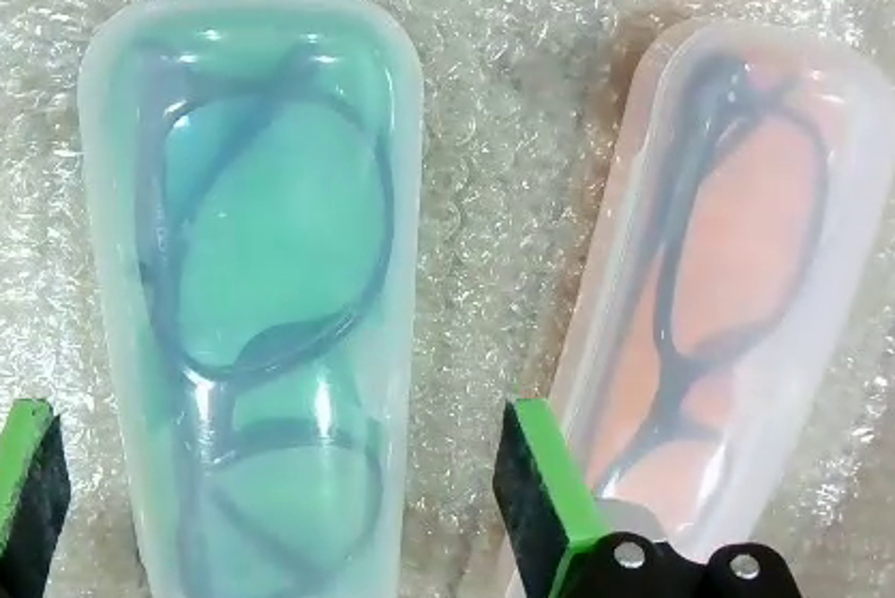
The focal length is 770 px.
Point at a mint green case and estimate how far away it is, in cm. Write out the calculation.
Location: (260, 320)
Edge pixels: (105, 331), (412, 331)
Size in pixels = 412 - 105 = 307 px
Real size ≈ 6.4 cm
Depth = focal length · real size / size in pixels = 770 · 6.4 / 307 = 16.1 cm
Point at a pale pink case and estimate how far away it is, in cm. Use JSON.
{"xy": [731, 251], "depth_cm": 14.0}
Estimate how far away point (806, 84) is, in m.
0.132
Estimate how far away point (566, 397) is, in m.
0.154
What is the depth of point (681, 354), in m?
0.145
